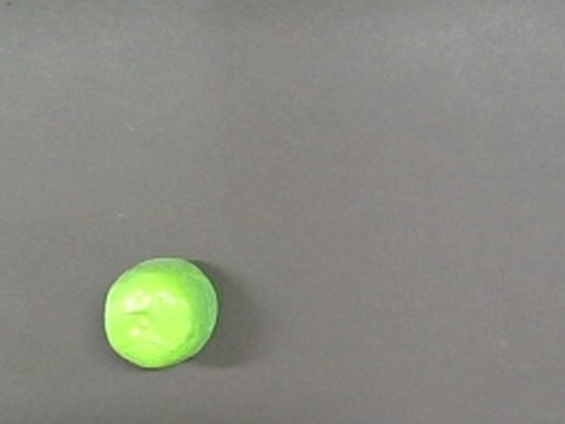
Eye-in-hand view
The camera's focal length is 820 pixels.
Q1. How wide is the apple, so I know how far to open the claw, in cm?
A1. 7.7 centimeters

